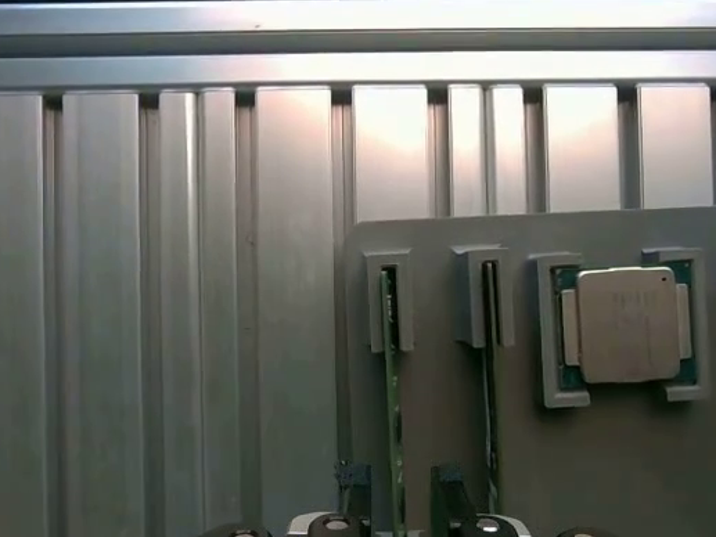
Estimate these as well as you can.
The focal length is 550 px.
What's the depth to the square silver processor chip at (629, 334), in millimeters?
204
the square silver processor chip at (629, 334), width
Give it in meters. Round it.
0.04
